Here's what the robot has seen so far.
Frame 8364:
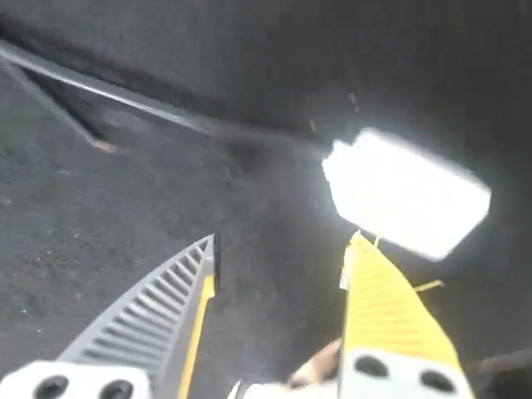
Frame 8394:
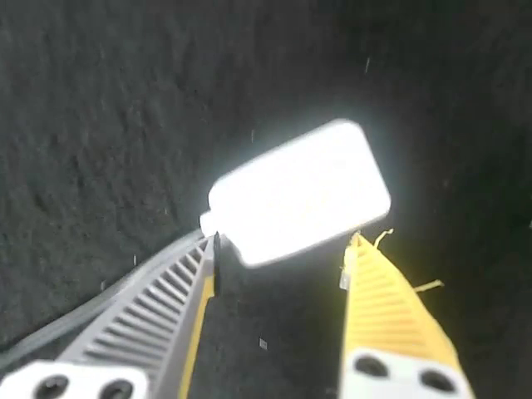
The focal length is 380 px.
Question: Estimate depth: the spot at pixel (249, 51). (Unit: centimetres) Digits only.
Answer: 12.8

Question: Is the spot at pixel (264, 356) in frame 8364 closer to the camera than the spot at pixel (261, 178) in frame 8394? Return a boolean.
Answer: false

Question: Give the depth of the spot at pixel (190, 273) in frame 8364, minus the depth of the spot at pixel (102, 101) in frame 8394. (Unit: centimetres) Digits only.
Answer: -2.1

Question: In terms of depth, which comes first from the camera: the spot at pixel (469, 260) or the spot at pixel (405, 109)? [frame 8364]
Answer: spot at pixel (405, 109)

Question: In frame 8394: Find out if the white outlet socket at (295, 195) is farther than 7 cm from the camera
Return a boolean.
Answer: true

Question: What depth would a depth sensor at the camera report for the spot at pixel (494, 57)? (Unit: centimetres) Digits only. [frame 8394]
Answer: 13.0

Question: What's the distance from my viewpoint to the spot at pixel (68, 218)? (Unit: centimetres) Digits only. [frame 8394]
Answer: 13.5

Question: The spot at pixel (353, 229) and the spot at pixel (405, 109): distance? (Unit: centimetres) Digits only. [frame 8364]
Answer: 5.4

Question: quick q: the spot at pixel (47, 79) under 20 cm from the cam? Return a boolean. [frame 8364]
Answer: true

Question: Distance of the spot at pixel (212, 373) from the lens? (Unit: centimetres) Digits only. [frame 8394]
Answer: 14.8

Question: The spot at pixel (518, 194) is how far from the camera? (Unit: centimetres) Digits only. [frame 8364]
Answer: 15.7

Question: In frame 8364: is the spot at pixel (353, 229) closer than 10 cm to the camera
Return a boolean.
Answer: false

